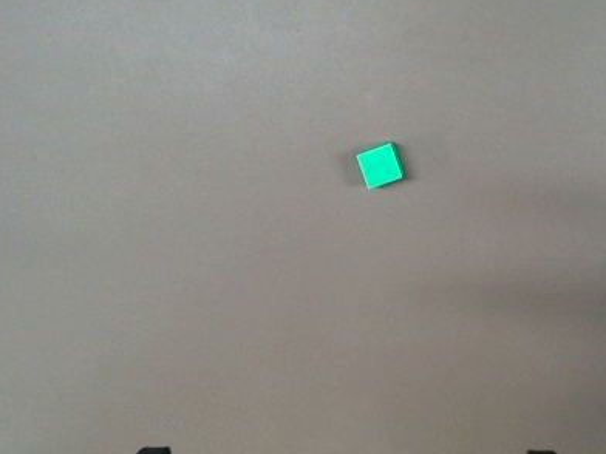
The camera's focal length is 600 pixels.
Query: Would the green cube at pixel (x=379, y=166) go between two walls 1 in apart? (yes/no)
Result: no
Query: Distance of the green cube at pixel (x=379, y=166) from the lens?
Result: 57.6 cm
